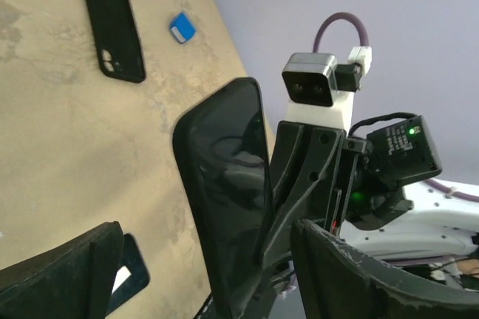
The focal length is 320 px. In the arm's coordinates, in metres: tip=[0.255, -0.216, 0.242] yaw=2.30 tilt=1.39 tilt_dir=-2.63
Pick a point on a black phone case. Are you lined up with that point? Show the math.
Black phone case: at (114, 26)
Going straight down, the gripper lands at: (15, 274)
Offset right in the picture: about 0.034 m
Offset up in the picture: about 0.345 m
Picture right, in the arm's axes = (cos(yaw), sin(yaw)) = (cos(2.30), sin(2.30)) = (-0.666, 0.746)
Picture up, in the arm's axes = (-sin(yaw), cos(yaw)) = (-0.746, -0.666)
Move = offset right * picture right + offset up * picture up = 0.034 * (-0.666, 0.746) + 0.345 * (-0.746, -0.666) = (-0.280, -0.204) m
New position = tip + move = (0.255, -0.216) + (-0.280, -0.204) = (-0.025, -0.420) m
Distance to move = sqrt((-0.280)^2 + (-0.204)^2) = 0.346 m
Lined up (within 0.02 m)? 0.346 >= 0.02, so no
